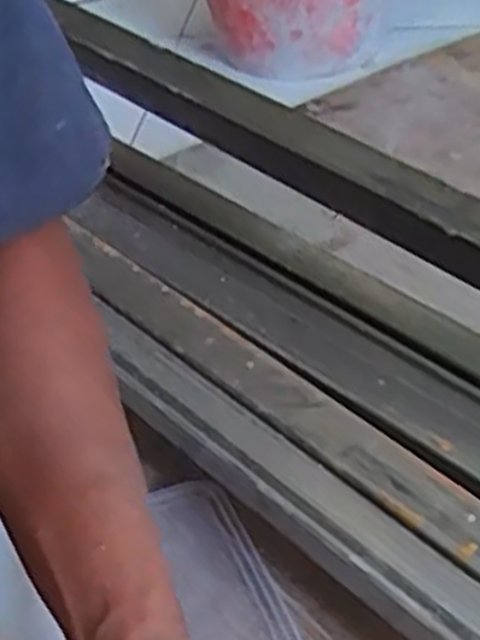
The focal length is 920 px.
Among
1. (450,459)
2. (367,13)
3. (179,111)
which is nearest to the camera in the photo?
(450,459)

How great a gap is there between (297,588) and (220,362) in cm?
14.2

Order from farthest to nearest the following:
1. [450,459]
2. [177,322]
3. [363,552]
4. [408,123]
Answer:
[408,123] → [177,322] → [450,459] → [363,552]

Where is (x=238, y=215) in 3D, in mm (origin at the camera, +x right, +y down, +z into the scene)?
(-1, -84, 756)

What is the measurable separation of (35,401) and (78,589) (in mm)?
84

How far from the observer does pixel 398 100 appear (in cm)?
100.6

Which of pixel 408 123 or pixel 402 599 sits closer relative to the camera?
pixel 402 599

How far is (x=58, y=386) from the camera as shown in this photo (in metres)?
0.403

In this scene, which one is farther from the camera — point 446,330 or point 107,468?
point 446,330

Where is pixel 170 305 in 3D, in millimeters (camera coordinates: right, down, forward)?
(-44, -9, 594)

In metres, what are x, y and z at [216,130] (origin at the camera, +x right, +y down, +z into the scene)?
(-0.015, -0.126, 0.631)

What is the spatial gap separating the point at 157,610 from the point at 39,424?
3.79 inches

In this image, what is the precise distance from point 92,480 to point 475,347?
309mm

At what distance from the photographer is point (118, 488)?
1.258ft

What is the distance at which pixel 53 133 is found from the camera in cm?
38.0

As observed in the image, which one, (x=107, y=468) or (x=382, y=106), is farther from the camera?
(x=382, y=106)

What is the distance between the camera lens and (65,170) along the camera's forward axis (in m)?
0.397

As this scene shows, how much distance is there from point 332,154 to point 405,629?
0.944 ft

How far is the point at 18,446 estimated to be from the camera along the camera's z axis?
1.302 feet

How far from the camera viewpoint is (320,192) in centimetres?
57.9

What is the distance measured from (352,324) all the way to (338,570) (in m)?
0.217

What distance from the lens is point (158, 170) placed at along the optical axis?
2.644 ft

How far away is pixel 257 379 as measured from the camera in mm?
535
